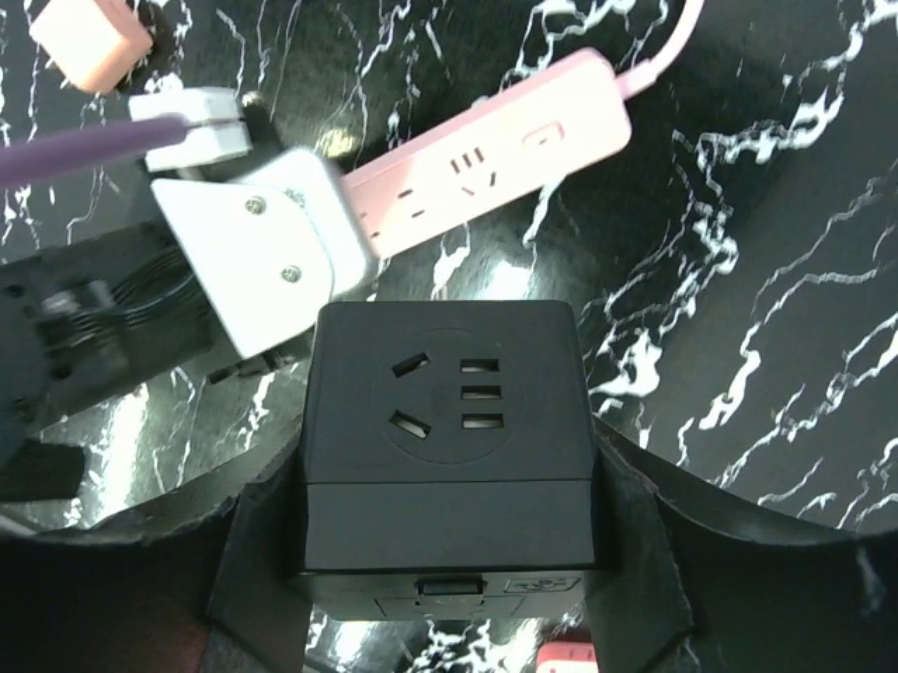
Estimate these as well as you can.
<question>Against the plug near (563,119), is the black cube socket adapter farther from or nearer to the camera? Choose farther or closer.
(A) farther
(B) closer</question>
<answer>(B) closer</answer>
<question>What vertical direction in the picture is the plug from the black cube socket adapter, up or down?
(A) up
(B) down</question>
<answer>(A) up</answer>
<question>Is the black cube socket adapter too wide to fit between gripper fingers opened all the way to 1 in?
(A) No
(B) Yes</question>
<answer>(B) Yes</answer>
